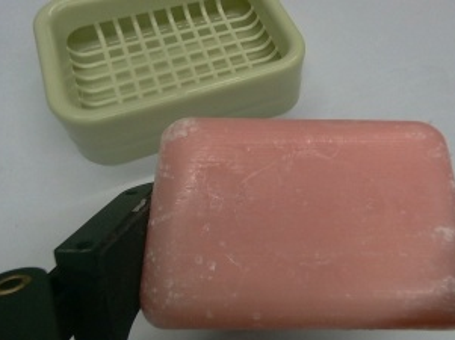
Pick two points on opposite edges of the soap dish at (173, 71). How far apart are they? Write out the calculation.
Actual size ≈ 11.7 cm
Edges: (44, 82), (300, 82)
Size in the image = 300 − 44 = 256 px
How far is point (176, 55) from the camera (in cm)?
17.4
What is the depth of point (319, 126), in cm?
8.1
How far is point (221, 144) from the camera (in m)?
0.078
